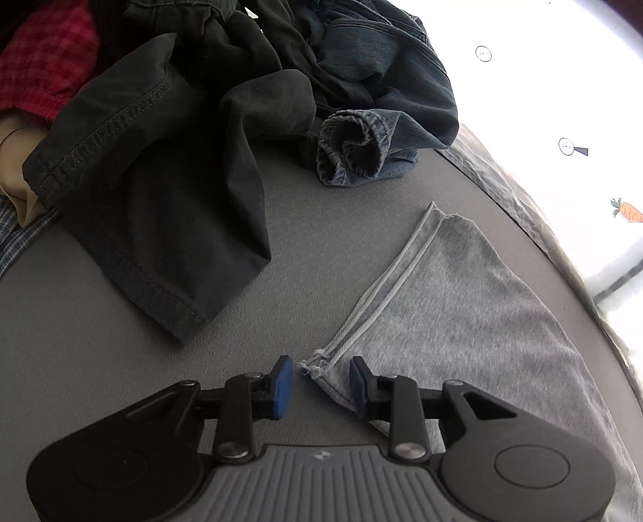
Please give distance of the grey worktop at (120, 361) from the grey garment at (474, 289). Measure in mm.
about 301mm
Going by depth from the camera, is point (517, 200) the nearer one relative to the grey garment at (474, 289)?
no
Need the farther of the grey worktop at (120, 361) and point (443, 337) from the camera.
point (443, 337)
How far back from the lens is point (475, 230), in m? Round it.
about 0.28m
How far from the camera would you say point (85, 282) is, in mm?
about 163mm
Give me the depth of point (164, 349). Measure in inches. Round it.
about 6in
